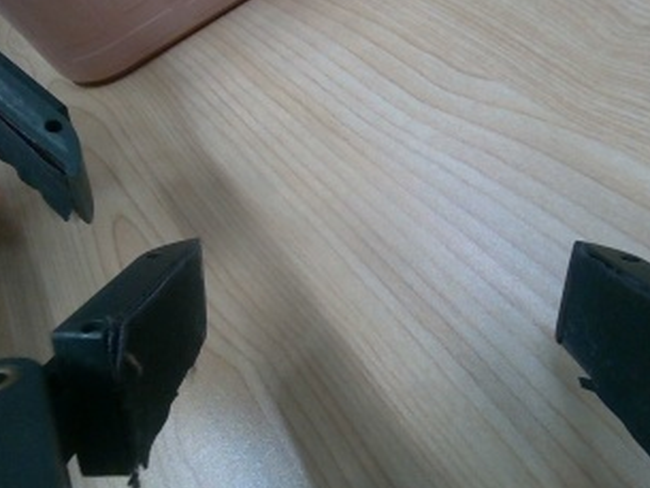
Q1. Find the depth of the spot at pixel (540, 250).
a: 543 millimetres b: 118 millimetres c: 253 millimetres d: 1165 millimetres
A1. b

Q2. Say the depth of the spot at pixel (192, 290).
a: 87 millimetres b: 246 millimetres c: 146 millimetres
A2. a

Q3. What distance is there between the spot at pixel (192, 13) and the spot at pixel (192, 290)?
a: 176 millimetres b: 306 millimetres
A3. a

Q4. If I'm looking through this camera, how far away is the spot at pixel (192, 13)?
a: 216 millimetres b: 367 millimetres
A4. a

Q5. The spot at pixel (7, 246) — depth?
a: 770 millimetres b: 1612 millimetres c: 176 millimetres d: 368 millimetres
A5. c

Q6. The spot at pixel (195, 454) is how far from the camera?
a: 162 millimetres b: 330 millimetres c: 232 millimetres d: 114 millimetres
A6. d

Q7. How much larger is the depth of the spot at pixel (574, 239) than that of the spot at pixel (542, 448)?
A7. 23 millimetres

